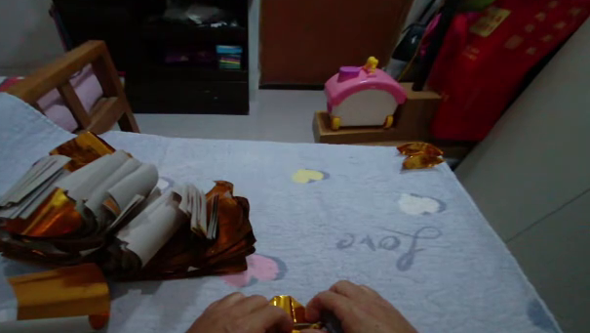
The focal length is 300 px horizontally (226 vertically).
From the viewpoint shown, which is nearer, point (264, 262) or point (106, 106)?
point (264, 262)

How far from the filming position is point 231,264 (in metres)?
0.314

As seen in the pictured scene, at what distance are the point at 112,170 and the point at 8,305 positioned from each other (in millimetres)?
214

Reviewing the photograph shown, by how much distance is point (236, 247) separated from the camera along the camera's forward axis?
0.318 meters

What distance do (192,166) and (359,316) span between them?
0.401 meters

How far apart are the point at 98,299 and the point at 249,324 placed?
0.181 meters

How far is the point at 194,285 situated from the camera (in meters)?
0.295

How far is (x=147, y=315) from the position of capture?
10.05 inches

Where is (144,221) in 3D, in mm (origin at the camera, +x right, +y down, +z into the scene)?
(-145, 68, 271)

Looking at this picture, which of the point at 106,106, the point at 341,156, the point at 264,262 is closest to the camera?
the point at 264,262

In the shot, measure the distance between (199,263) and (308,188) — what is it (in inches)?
9.40

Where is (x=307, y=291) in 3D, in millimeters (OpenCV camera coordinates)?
(16, 180, 305)

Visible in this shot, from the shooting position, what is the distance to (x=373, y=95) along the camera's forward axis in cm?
104.1

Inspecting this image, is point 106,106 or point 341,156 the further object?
point 106,106

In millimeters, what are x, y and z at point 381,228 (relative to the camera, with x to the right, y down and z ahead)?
(118, 111, 414)

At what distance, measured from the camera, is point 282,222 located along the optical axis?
0.405 m

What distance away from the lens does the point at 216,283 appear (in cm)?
30.0

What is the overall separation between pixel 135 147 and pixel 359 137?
2.608 feet

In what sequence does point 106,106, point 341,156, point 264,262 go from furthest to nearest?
point 106,106 > point 341,156 > point 264,262

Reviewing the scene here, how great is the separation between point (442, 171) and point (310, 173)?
22.9cm

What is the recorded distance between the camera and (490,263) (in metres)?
0.376

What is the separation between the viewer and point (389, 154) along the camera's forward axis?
1.950 ft
